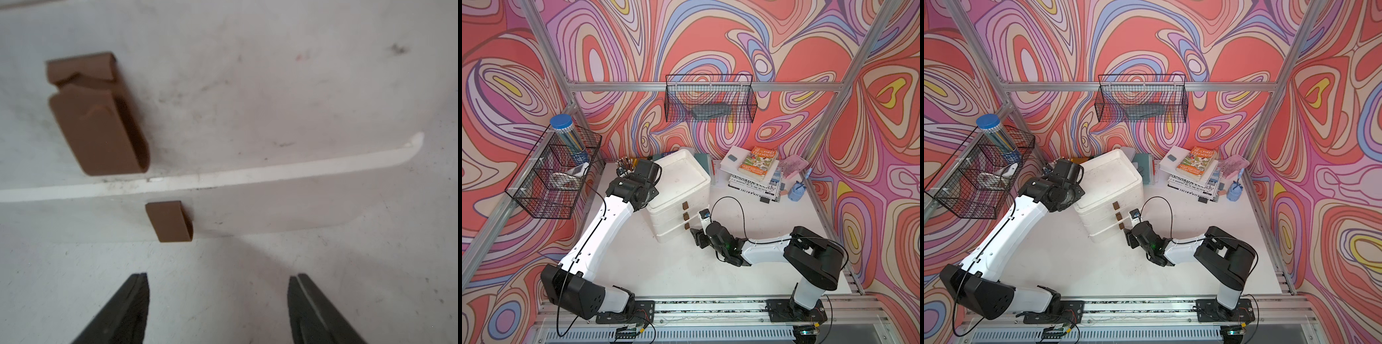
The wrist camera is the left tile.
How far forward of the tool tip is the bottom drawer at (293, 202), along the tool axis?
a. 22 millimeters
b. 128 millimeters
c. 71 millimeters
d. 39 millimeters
d
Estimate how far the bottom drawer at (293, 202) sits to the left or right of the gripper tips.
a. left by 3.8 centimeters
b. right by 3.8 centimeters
b
